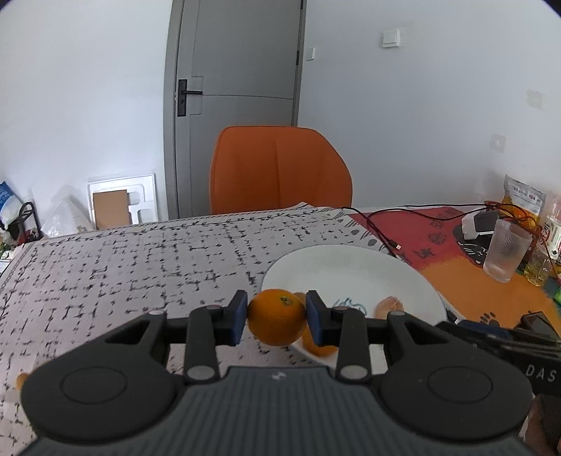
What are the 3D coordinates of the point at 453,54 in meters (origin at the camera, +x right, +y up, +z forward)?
(0.596, 0.614, 0.572)

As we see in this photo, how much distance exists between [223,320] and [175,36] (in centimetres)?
167.6

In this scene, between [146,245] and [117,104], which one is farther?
[117,104]

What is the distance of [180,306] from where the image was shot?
0.265m

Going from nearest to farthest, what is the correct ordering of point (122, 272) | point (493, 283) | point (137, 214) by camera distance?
point (122, 272) → point (493, 283) → point (137, 214)

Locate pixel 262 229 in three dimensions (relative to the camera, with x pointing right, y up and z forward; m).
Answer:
(-0.028, 0.009, 0.445)

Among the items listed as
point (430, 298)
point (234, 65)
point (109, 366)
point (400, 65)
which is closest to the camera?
point (109, 366)

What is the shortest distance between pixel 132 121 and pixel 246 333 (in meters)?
1.531

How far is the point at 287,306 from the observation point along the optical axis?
0.424ft

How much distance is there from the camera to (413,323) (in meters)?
0.084

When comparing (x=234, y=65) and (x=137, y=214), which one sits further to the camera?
(x=137, y=214)

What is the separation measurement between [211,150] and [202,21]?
0.862 metres

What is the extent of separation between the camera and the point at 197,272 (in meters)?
0.328

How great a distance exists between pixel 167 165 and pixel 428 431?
167.1cm

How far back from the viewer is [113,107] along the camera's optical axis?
1.176 metres

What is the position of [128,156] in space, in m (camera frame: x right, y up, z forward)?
(-0.915, 0.476, 1.354)

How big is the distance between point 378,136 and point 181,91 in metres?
1.127

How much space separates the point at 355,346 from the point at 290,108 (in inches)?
70.05

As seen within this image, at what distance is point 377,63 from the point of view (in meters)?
0.915

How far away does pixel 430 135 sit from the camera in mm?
778

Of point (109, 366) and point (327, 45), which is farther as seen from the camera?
point (327, 45)

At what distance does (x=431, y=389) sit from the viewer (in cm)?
4.7

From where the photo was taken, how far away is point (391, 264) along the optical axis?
1.043ft
